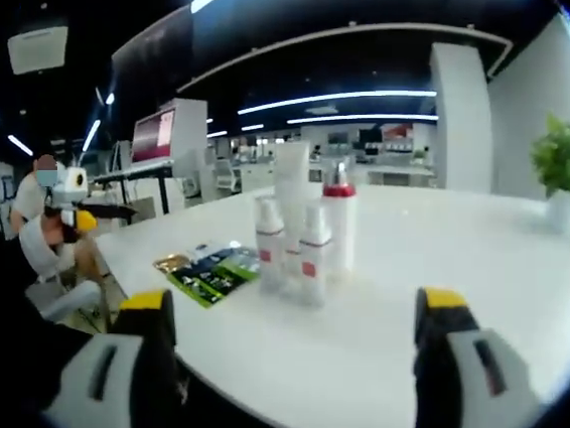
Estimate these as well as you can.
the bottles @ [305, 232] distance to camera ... 0.21 meters.
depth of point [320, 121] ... 5.00 meters.
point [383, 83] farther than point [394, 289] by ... 3.35 meters.
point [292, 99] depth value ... 4.65 meters.
